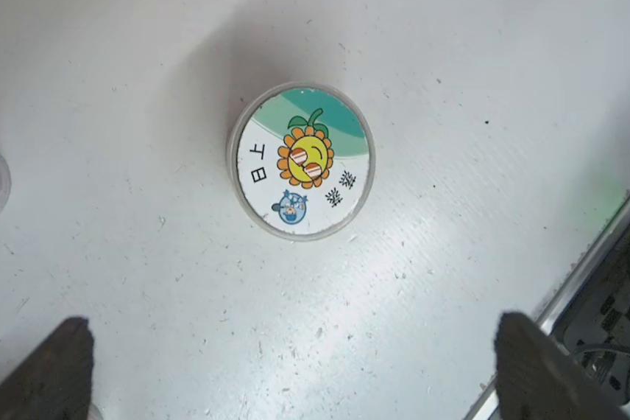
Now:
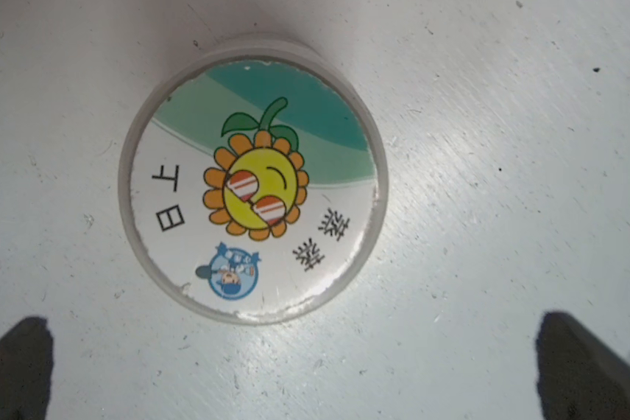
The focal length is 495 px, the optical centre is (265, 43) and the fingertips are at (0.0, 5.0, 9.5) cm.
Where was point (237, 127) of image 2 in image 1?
[296, 123]
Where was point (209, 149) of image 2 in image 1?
[281, 136]
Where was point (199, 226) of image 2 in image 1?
[274, 179]
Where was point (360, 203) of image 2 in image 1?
[361, 168]
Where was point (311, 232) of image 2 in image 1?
[335, 184]
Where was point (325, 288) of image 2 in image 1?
[343, 218]
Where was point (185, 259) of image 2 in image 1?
[266, 199]
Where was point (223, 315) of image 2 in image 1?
[286, 234]
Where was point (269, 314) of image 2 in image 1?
[311, 234]
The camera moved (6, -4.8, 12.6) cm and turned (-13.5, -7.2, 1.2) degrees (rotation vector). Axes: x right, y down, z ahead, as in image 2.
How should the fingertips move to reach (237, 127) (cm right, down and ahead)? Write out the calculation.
Match in image 1: (296, 123)
Lens distortion: small
Corrected for the turn = (296, 123) rotated by (13.5, 7.2, -1.2) degrees = (359, 4)
Shift in y = 4 − 127 = -123 px
Pixels from centre = 4 − 43 = -39 px
Depth = (focal length × move down − pixels from centre × move ahead) / shift = (495 × (-4.8) − (-39) × 12.6) / (-123) = (-2376 − (-491.4)) / (-123) = -1884.6 / (-123) = 15.3 cm
Right of the camera ≈ -0.9 cm
Down from the camera ≈ 2.4 cm
Offset = (right, down, depth) − fingertips = (-0.9, 2.4, 15.3) − (0.0, 5.0, 9.5) = (-0.9, -2.6, 5.8) cm
Would closing now pinch that exact spot? no
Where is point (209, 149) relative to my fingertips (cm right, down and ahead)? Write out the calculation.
Match in image 1: (281, 136)
Lens distortion: small
Corrected for the turn = (281, 136) rotated by (13.5, 7.2, -1.2) degrees = (344, 18)
Shift in x = 344 − 209 = 135 px
Pixels from centre = 344 − 265 = 79 px
Depth = (focal length × move right − pixels from centre × move ahead) / shift = (495 × 6 − 79 × 12.6) / 135 = (2970 − 995.4) / 135 = 1974.6 / 135 = 14.6 cm
Right of the camera ≈ -1.7 cm
Down from the camera ≈ 3.0 cm
Offset = (right, down, depth) − fingertips = (-1.7, 3.0, 14.6) − (0.0, 5.0, 9.5) = (-1.7, -2.0, 5.1) cm
Would closing now pinch that exact spot? no
